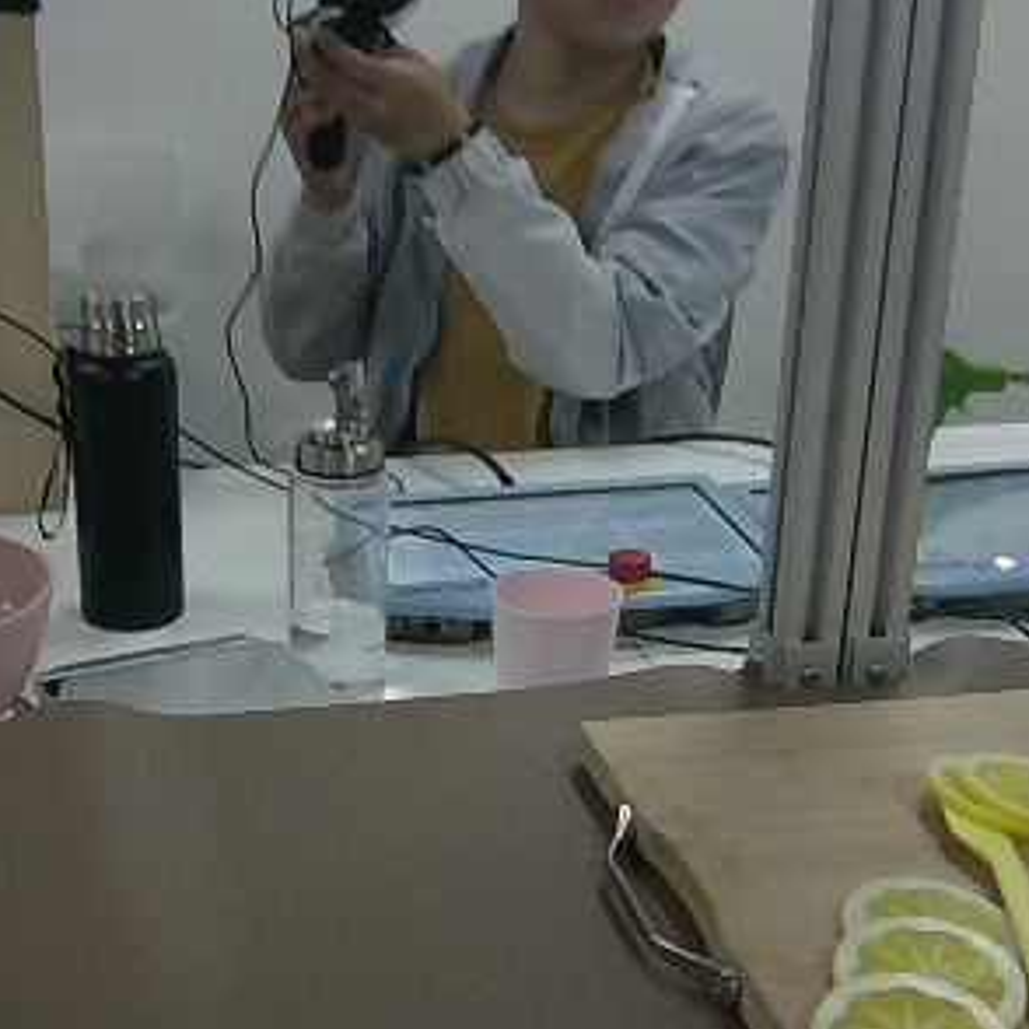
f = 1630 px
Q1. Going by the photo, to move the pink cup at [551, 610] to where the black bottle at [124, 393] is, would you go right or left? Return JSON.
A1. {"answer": "left"}

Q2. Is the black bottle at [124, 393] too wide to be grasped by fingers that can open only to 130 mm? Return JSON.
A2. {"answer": false}

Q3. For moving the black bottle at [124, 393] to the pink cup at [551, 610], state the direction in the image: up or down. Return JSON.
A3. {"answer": "down"}

